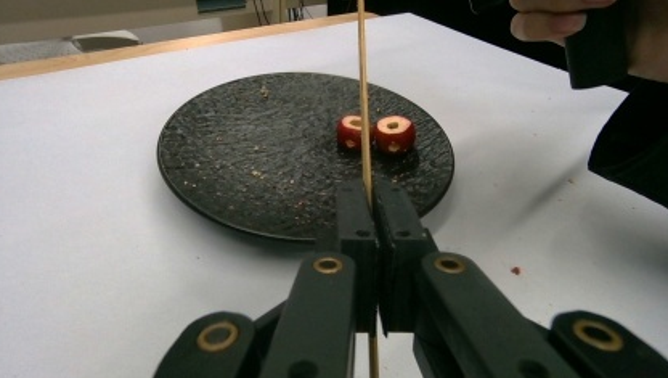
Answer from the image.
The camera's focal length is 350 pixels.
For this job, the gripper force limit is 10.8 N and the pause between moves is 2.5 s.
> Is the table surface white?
Yes, the table surface is white.
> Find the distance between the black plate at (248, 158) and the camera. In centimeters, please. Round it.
25
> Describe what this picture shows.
A dark gripper holds a thin wooden stick upright in front of a round black plate with two small red cored fruits and some crumbs on it, while a person's hand is visible at the upper right.
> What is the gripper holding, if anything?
A thin wooden stick
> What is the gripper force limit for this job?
The gripper force limit is 10.8 N.
